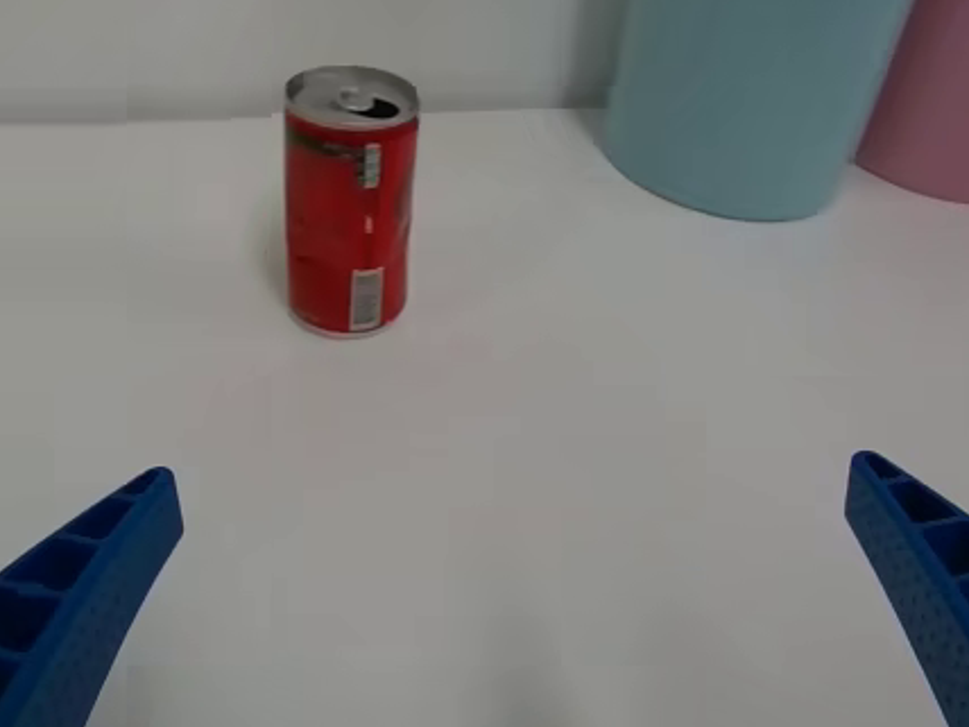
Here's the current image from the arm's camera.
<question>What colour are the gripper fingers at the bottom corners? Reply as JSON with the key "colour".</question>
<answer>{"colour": "blue"}</answer>
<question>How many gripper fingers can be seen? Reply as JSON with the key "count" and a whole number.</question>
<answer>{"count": 2}</answer>
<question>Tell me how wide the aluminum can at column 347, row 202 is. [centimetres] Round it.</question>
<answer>5 cm</answer>
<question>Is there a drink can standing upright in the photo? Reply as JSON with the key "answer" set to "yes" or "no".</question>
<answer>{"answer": "yes"}</answer>
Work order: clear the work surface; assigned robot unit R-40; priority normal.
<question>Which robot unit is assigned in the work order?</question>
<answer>Unit R-40</answer>
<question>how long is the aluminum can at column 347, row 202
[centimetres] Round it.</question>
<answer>11 cm</answer>
